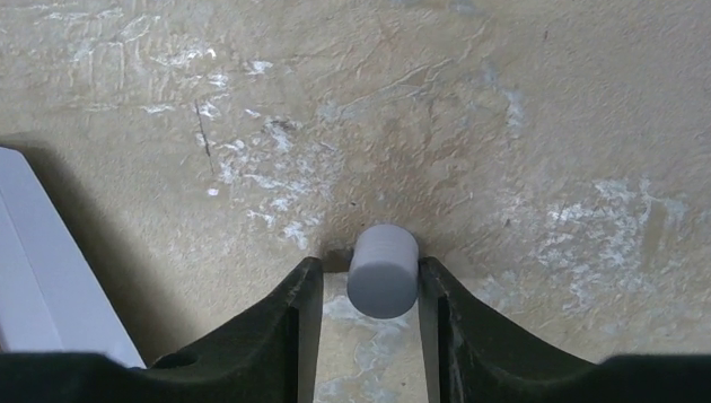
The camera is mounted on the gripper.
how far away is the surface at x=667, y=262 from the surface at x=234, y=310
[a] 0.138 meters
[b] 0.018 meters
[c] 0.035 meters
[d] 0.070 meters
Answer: a
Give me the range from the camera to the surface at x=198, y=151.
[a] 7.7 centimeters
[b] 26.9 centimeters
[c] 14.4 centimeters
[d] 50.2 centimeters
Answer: c
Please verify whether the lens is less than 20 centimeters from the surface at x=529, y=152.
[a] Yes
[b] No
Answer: a
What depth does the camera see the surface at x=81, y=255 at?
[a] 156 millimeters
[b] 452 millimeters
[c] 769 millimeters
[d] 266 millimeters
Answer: a
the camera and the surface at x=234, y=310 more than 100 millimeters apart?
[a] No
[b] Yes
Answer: b
